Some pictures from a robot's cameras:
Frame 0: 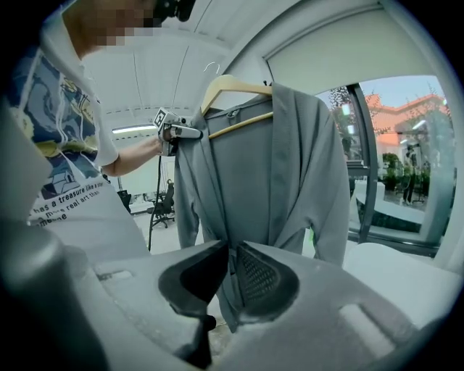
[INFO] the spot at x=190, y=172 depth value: 1 foot
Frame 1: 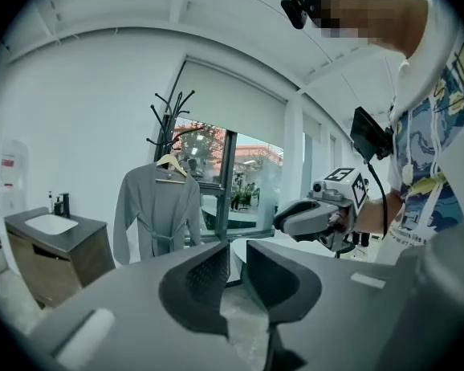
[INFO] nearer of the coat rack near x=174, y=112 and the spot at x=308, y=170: the coat rack near x=174, y=112
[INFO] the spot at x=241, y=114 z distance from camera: 4 feet
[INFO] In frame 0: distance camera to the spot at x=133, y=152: 1 foot
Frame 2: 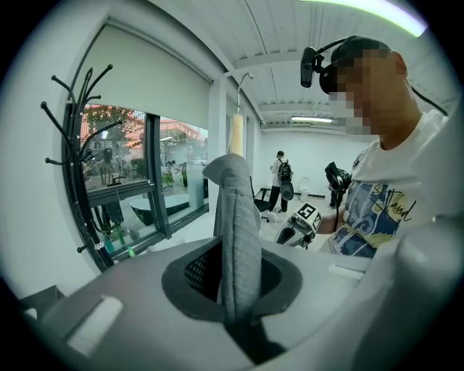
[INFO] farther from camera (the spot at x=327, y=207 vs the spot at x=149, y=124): the spot at x=327, y=207
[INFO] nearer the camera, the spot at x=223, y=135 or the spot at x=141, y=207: the spot at x=141, y=207
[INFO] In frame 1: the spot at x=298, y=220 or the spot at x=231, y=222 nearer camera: the spot at x=298, y=220
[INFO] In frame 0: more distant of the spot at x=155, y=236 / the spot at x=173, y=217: the spot at x=173, y=217
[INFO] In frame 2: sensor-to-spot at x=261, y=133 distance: 13 feet
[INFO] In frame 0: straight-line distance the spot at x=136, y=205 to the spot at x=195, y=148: 14 feet
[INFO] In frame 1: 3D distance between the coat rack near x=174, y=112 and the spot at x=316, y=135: 8 feet
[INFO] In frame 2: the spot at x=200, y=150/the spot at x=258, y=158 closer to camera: the spot at x=200, y=150
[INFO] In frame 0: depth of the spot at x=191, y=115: 8 feet
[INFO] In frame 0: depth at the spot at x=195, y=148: 1 foot
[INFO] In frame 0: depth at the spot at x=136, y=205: 10 feet
